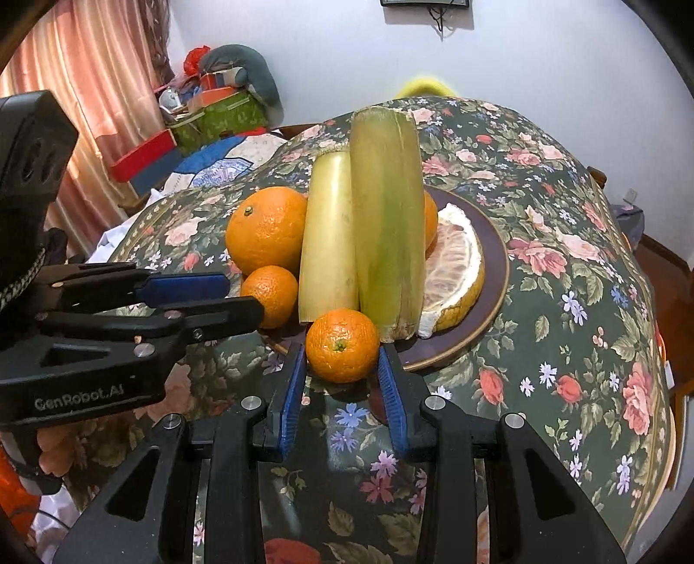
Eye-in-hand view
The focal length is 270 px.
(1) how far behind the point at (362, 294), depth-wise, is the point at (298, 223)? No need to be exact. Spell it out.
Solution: Three centimetres
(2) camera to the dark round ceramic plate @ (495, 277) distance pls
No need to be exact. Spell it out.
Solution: Fifteen centimetres
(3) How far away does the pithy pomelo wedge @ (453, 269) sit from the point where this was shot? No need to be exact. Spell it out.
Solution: Fifteen centimetres
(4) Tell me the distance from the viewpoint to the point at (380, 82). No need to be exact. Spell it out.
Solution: One hundred six centimetres
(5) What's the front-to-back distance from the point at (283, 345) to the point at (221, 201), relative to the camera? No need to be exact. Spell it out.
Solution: Fourteen centimetres
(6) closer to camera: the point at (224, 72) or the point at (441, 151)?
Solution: The point at (441, 151)
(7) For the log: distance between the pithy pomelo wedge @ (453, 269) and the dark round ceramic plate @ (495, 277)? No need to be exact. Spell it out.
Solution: Three centimetres
